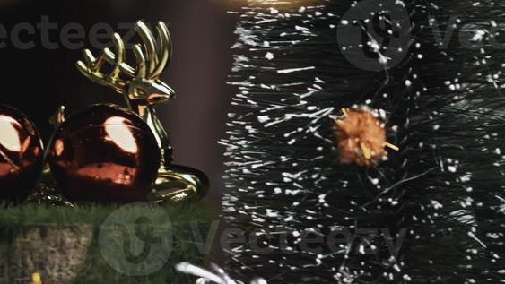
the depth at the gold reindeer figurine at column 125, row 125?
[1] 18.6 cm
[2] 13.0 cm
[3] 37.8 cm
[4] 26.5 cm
3
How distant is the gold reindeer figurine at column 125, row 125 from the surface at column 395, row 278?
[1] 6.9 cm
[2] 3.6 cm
1
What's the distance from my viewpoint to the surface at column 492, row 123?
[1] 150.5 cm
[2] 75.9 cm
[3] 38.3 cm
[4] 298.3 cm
3
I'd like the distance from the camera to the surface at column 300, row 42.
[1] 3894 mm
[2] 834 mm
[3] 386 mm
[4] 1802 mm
3
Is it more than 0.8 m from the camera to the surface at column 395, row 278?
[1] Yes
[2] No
2
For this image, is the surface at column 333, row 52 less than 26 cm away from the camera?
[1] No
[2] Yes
1
